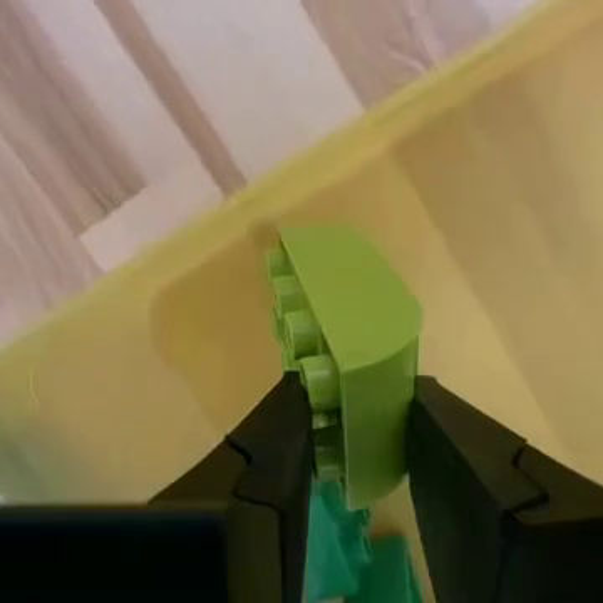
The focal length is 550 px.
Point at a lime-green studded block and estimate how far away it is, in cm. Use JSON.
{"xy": [347, 309], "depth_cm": 9.8}
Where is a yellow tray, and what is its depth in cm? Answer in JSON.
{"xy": [588, 186], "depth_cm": 13.9}
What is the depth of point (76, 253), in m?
0.157
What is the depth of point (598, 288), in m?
0.147
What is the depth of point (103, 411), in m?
0.171
